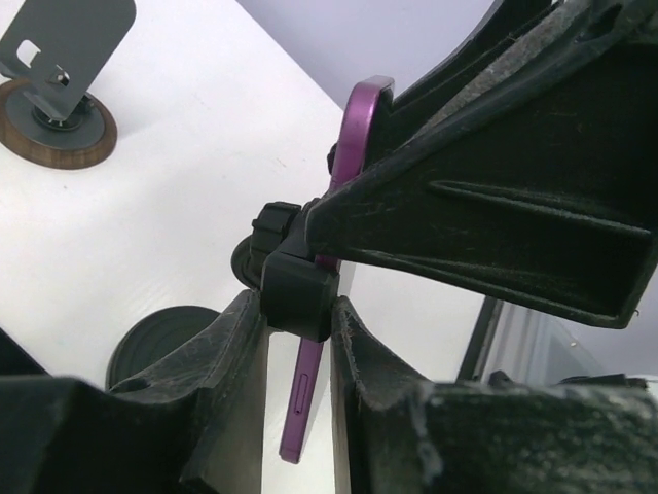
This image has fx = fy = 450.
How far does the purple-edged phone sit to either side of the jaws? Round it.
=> Right 0.02m
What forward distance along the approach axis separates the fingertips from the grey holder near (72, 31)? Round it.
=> 0.22m
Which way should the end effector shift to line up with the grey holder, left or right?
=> Left
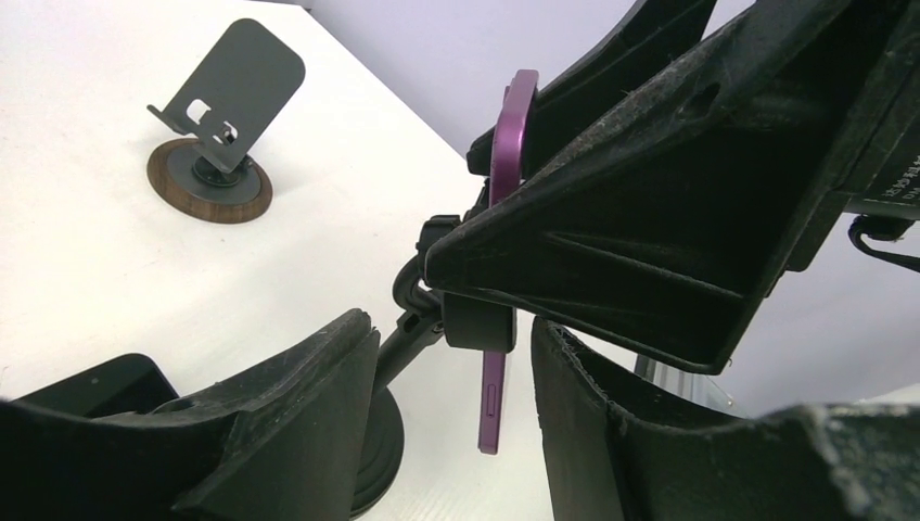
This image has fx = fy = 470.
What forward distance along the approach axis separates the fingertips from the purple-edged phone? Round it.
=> 0.02m
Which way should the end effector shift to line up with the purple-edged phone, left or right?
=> Right
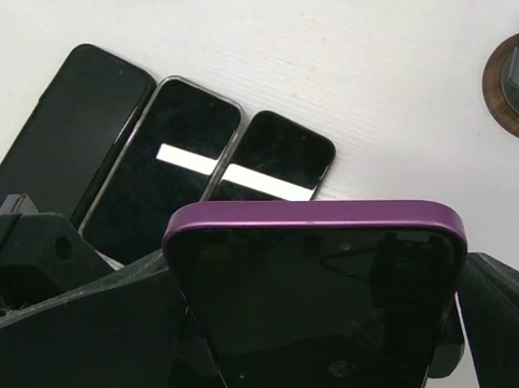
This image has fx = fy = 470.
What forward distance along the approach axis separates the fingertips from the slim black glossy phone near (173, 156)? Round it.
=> 0.17m
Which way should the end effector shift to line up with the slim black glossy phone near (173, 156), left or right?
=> Left
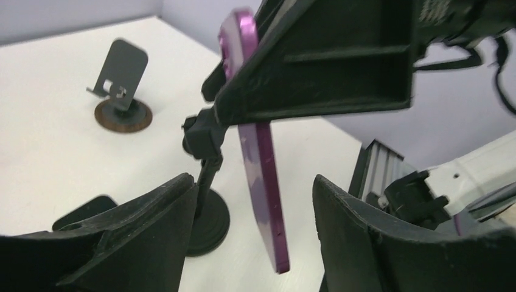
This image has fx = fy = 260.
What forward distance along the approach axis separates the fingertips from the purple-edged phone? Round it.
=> 0.02m
